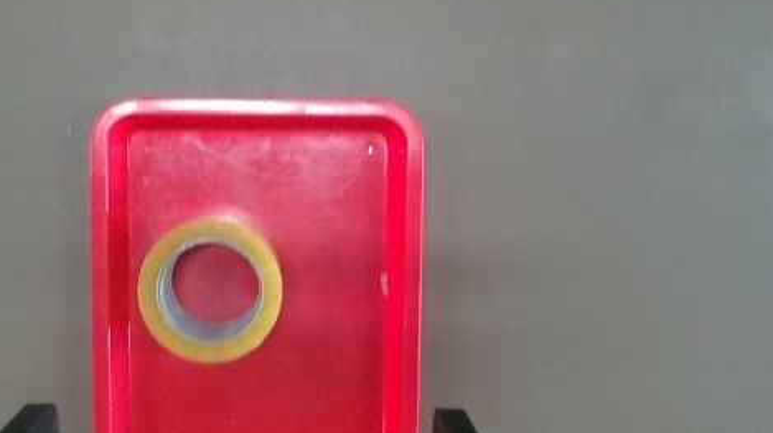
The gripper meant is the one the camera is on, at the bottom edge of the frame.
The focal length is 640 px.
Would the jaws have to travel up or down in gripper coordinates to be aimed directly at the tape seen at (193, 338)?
down
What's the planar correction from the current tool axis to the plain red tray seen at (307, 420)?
right 2.6cm, down 18.3cm
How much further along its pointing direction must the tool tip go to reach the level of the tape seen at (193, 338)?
32.6cm
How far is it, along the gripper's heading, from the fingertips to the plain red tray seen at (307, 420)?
37.0cm
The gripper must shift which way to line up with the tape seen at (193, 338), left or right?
left
